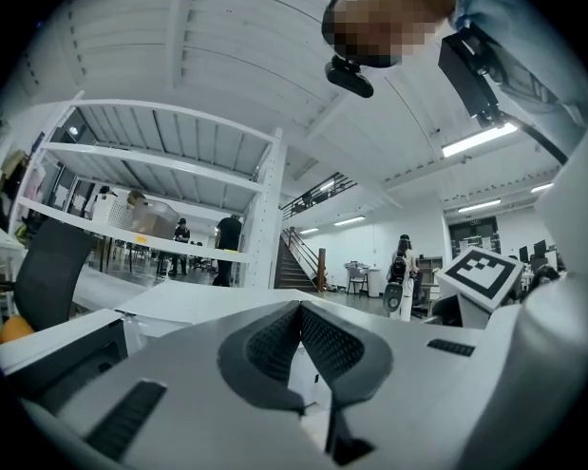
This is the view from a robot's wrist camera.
how far away is the spot at [205, 312] from the camera in this shot
[A] 0.10 metres
[B] 0.74 metres
[C] 0.38 metres
[D] 0.19 metres
D

how far away is the spot at [325, 141] from the camera in this shot
[A] 4.09 metres
[B] 8.67 metres
[C] 18.39 metres
[D] 1.93 metres
D

how far away is the spot at [392, 159] from the camera in this shot
[A] 1.15 metres
[B] 2.00 metres
[C] 3.49 metres
[D] 6.08 metres
B

how far away is the spot at [238, 107] from the camera in this shot
[A] 1.36 metres
[B] 0.69 metres
[C] 2.71 metres
[D] 0.34 metres
A

how far away is the spot at [261, 167] from the camera in this shot
[A] 0.77 metres
[B] 1.09 metres
B

